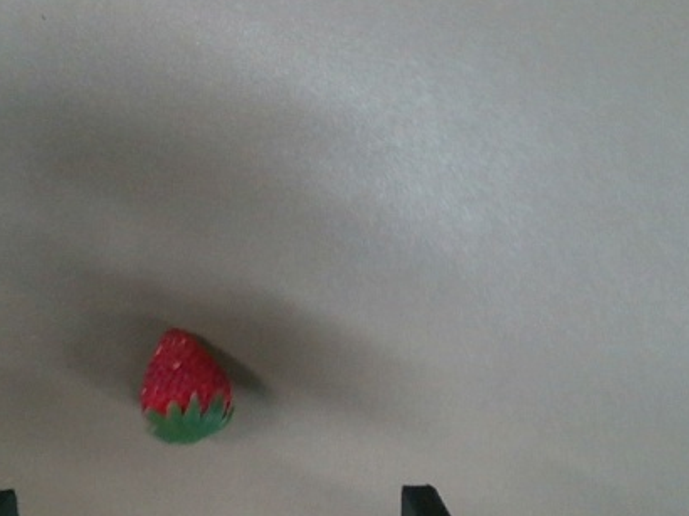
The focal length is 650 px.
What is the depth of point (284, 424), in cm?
23.1
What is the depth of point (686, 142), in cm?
20.9
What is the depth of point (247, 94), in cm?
21.0
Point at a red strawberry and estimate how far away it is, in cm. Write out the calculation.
Pixel: (185, 387)
Edge pixels: (159, 343), (205, 436)
Span in the image = √((205 − 159)² + (436 − 343)²) = 104 px
Physical span ≈ 3.4 cm
Depth = focal length × physical span ÷ span in the image = 650 × 3.4 ÷ 104 = 21.2 cm
